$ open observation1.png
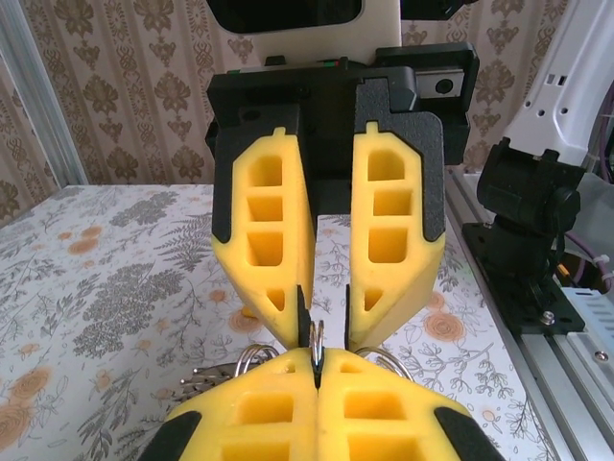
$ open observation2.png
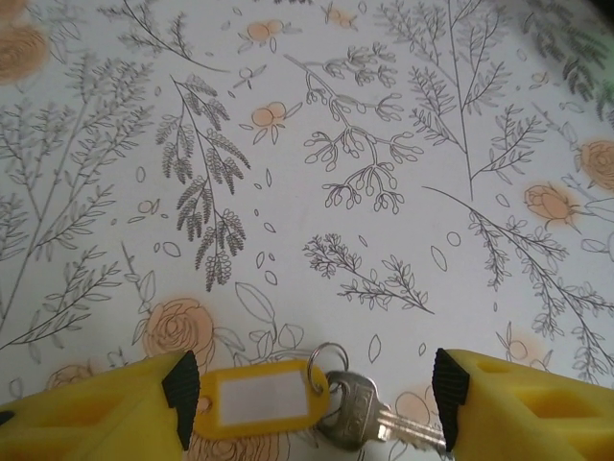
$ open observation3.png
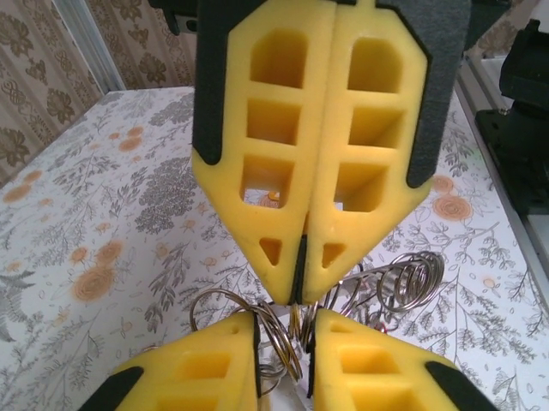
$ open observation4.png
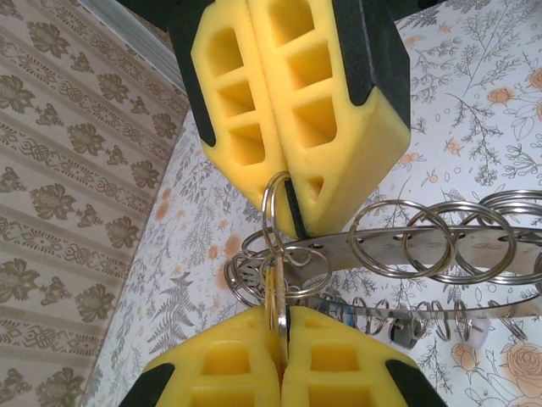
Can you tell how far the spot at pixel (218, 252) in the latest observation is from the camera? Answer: Close to 487 millimeters.
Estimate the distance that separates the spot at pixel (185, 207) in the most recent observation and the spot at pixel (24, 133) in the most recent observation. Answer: About 299 millimeters, straight-line.
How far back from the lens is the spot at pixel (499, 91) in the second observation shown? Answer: 187 millimeters.
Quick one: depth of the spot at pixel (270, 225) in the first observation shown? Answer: 107 millimeters.
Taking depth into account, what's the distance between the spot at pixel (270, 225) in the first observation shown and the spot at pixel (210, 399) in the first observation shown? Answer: 51 millimeters
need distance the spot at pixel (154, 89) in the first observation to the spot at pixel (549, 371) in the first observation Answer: About 720 millimeters, straight-line.
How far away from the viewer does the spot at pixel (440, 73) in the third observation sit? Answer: It's roughly 66 millimeters from the lens.
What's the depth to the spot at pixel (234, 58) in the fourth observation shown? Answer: Its depth is about 90 millimeters.
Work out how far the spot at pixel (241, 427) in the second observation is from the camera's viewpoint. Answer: 125 millimeters from the camera.
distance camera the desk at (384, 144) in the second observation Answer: That's 173 millimeters.
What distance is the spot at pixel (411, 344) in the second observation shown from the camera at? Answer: Maybe 139 millimeters.
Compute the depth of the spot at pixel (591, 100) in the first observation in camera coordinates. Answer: It's 321 millimeters away.
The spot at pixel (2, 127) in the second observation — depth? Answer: The depth is 173 millimeters.
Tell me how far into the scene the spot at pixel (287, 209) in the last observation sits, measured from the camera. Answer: Approximately 87 millimeters.
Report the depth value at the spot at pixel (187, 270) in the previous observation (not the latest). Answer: Roughly 356 millimeters.
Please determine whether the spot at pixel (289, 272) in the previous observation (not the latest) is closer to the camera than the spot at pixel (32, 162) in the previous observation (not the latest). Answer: Yes.
